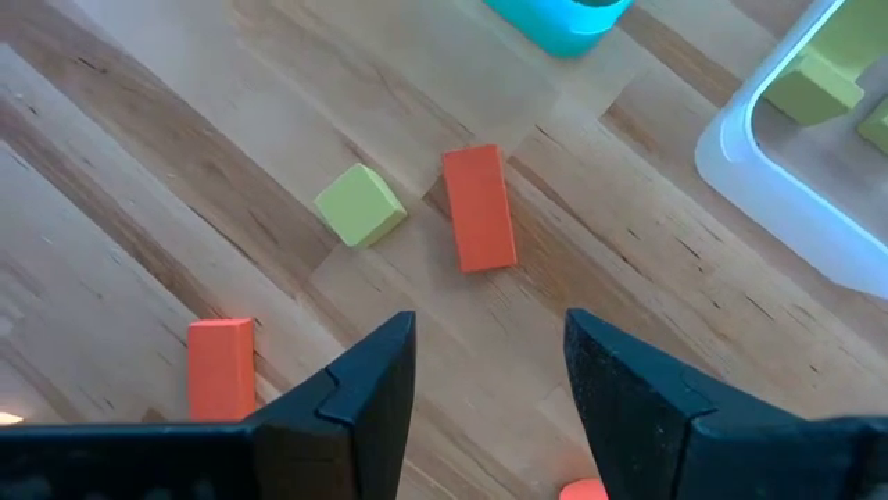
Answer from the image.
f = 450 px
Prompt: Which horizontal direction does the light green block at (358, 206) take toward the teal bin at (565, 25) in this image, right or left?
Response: right

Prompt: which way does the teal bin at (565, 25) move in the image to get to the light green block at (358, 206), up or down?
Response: down

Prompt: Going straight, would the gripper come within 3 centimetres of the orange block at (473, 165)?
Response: Yes.

